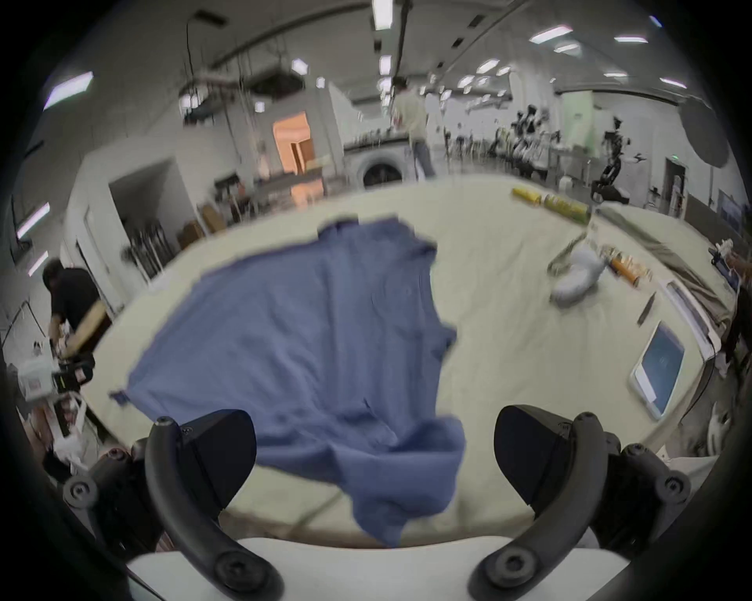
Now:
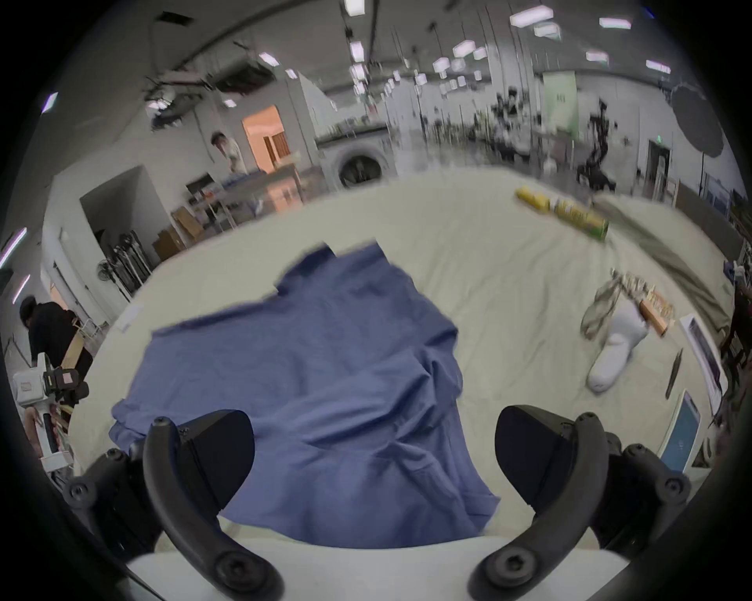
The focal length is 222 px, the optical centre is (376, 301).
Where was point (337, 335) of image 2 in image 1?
[354, 270]
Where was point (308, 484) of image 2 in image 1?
[316, 357]
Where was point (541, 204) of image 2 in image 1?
[533, 199]
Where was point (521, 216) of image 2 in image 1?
[513, 207]
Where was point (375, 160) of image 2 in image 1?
[397, 169]
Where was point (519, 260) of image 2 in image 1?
[502, 232]
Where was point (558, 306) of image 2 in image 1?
[530, 260]
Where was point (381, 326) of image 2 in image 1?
[387, 264]
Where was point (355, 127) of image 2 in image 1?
[380, 137]
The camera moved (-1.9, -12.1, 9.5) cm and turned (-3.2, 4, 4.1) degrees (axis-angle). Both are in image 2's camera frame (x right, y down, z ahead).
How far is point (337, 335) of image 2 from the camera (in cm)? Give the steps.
In image 1: (354, 270)
Lens distortion: small
Corrected for the turn = (354, 270) rotated by (3.2, -4, -4.1) degrees = (335, 259)
Shift in y = 259 - 335 = -76 px
Pixels from centre = 259 - 301 = -42 px
Depth = (focal length · move down - pixels from centre · move ahead) / shift = (222 · (-12.1) - (-42) · 9.5) / (-76) = (-2686.2 - (-399)) / (-76) = -2287.2 / (-76) = 30.1 cm
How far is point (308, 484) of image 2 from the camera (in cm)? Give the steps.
In image 1: (316, 357)
Lens distortion: too large to triangulate
Depth by eye ≈ 16.6 cm
